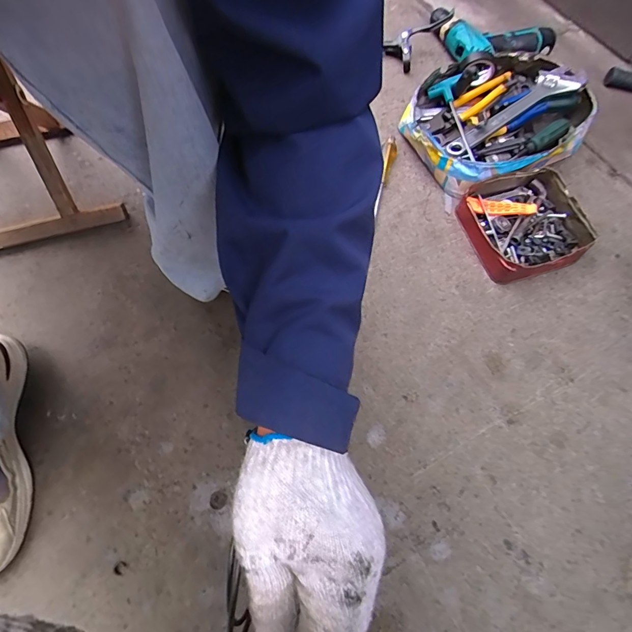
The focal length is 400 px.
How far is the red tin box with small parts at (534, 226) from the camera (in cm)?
62.3
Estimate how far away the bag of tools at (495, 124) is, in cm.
69.5
